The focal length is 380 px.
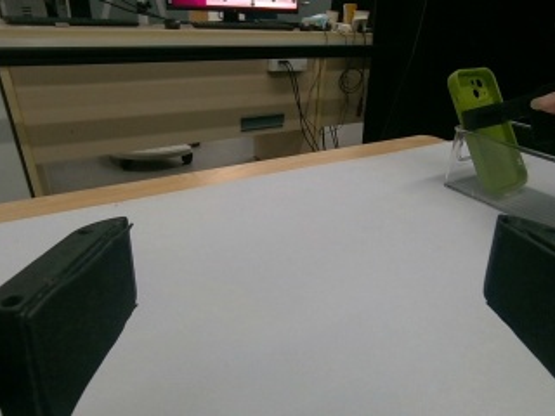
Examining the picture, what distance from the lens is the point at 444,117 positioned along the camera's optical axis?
1.284 meters

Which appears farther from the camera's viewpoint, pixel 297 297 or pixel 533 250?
pixel 297 297

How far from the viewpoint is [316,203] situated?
0.412 metres

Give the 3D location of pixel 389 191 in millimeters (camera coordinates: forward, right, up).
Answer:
(448, 132, 19)

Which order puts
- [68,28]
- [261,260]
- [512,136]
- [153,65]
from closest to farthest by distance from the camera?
[261,260] < [512,136] < [68,28] < [153,65]

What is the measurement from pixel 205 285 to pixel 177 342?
5.7 cm

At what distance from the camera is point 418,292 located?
0.928 ft

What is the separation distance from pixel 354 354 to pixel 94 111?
1.319 meters

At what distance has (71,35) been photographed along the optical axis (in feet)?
3.696

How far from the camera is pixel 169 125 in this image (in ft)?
4.706

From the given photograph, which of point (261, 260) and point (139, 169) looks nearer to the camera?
point (261, 260)

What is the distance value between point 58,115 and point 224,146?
127.1cm

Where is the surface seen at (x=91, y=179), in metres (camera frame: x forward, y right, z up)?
(1.884, -0.947, 0.145)

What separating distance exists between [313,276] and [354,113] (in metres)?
1.636

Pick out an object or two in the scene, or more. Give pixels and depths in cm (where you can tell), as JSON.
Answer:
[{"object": "clear plastic stand", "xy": [541, 196]}, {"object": "wooden desk", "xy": [162, 96], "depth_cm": 137.3}]

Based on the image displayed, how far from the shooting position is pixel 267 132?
166.5 centimetres

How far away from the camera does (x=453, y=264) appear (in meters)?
0.318

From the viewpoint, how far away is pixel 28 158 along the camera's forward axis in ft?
4.023
